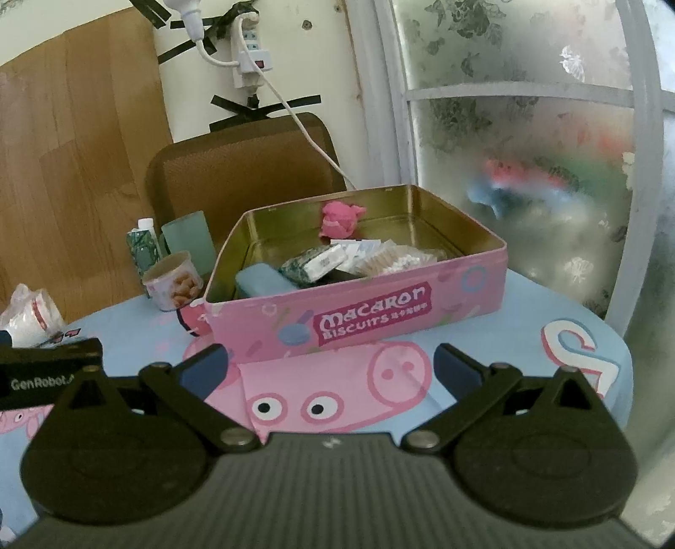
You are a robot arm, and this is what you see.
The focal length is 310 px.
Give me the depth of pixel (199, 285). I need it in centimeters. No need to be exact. I'd estimate 43 centimeters.
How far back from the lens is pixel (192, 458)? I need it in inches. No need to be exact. Pixel (192, 458) sits about 2 inches away.
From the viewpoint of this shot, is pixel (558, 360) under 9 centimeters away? no
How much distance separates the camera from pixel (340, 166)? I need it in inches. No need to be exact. Its depth is about 26 inches.
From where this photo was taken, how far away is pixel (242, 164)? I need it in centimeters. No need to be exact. Estimated at 53 centimeters.
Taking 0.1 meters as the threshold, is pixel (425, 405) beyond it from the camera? yes
